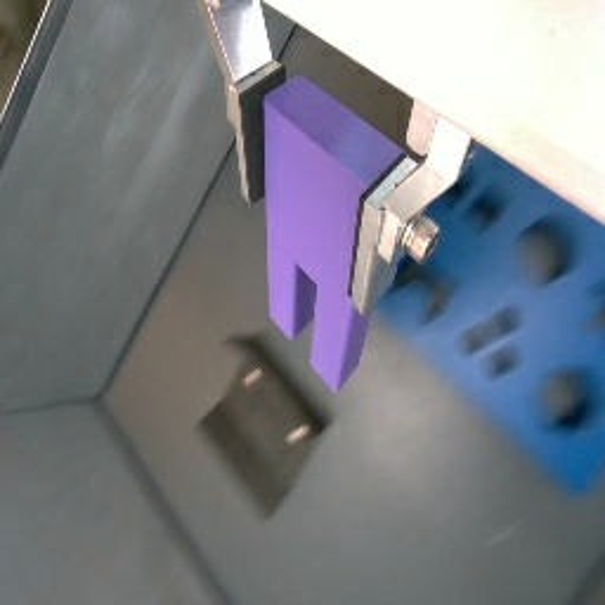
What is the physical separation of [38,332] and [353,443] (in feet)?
1.40

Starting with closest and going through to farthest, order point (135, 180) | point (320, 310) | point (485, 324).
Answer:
1. point (320, 310)
2. point (485, 324)
3. point (135, 180)

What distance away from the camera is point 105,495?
1.600 feet

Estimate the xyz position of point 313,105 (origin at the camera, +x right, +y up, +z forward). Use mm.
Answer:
(6, 50, 125)

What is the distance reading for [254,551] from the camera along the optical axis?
451mm

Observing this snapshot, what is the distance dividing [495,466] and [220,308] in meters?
0.34

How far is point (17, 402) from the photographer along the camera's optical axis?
0.52m

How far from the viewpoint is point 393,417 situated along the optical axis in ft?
1.32

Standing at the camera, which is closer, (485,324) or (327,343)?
(327,343)

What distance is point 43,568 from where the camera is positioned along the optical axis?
0.44m

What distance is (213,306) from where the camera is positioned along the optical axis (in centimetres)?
48.7

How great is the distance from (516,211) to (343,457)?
25.7 centimetres

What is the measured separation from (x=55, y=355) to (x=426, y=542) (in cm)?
50.5

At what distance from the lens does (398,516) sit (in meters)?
0.40

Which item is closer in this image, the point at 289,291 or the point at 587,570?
the point at 289,291

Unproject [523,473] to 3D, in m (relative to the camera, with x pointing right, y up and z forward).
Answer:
(0.223, -0.126, 0.358)

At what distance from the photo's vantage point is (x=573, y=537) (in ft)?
1.12

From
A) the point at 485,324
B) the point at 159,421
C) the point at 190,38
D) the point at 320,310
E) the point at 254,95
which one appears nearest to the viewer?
the point at 254,95

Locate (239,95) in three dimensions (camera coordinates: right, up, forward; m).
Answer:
(-0.020, 0.054, 0.129)

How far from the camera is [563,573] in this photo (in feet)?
1.12

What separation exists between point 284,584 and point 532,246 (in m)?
0.39

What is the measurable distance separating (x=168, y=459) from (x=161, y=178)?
28.2 cm

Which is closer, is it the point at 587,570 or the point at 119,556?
the point at 587,570
